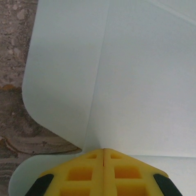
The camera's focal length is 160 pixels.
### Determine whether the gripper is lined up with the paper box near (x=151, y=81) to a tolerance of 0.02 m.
No

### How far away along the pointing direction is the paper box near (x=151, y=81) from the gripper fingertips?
Close to 4 cm.

